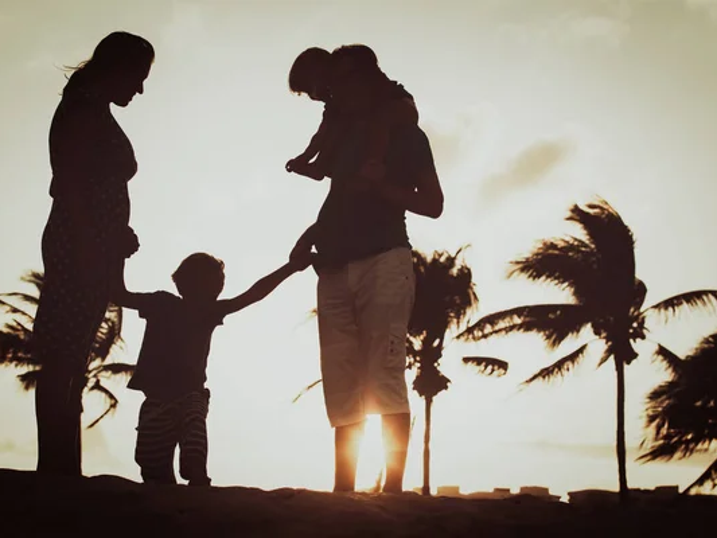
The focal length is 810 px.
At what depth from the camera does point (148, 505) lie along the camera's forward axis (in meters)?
2.97

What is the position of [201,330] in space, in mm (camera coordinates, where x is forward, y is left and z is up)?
(4959, 959, -373)

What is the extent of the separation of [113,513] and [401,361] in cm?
174

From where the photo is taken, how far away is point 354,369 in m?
4.37

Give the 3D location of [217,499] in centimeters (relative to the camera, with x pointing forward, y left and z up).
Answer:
(315, 55, -89)

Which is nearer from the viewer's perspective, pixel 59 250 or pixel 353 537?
pixel 353 537

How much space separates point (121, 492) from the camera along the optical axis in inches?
122

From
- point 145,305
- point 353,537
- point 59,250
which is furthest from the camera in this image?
point 145,305

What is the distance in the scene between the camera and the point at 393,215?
14.3 feet

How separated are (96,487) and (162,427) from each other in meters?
1.59

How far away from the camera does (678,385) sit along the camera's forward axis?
26.3 meters

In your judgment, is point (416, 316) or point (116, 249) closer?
point (116, 249)

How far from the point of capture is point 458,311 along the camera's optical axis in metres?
25.8

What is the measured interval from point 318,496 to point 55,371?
4.81 ft

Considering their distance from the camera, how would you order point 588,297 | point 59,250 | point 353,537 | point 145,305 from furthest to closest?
point 588,297 > point 145,305 > point 59,250 > point 353,537

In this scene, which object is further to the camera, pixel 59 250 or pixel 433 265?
pixel 433 265

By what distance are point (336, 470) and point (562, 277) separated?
1973 centimetres

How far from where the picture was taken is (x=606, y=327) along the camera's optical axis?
23745mm

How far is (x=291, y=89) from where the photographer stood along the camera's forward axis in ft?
16.6

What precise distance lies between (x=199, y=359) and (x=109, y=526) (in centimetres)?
222

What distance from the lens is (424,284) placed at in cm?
2509

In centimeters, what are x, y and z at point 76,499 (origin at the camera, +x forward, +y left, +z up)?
(298, 103, -84)

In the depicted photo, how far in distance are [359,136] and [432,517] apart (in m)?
2.27
